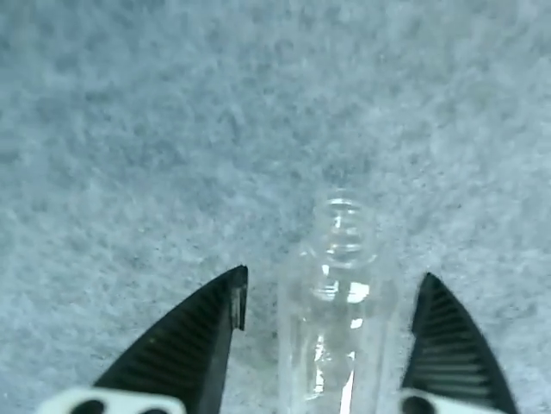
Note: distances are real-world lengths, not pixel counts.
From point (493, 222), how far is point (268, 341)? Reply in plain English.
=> It comes to 0.099m.
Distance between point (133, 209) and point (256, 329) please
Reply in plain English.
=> Looks like 0.069m.
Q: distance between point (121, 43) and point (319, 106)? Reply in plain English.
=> About 0.063m, straight-line.
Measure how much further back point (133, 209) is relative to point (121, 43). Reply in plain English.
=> Approximately 0.024m.
